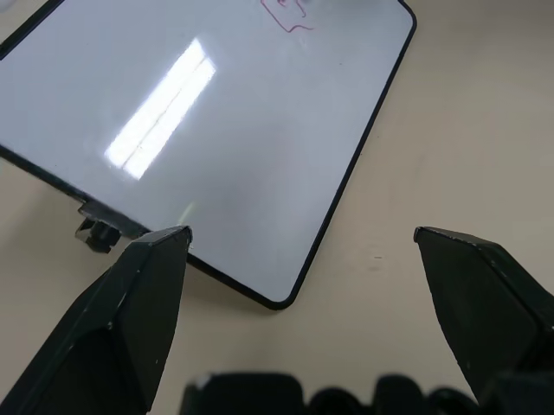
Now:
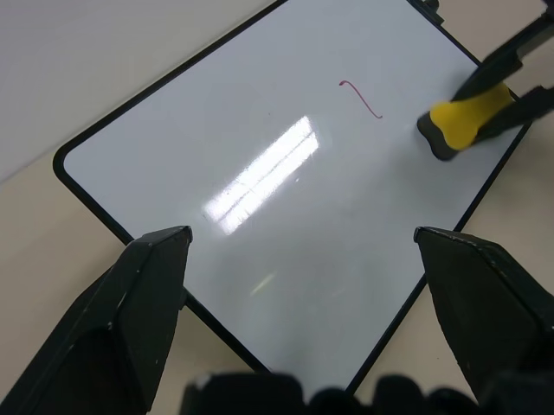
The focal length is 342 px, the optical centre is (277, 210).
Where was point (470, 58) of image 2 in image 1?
out of view
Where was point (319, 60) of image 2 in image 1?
out of view
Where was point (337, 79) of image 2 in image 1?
out of view
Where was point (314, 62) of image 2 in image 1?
out of view
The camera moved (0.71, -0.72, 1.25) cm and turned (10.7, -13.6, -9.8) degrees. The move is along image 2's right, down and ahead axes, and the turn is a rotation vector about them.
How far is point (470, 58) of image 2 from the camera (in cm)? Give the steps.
In image 1: out of view, so can't triangulate
Depth ≈ 26.5 cm
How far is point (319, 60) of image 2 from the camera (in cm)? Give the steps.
In image 1: out of view, so can't triangulate
Depth ≈ 22.1 cm
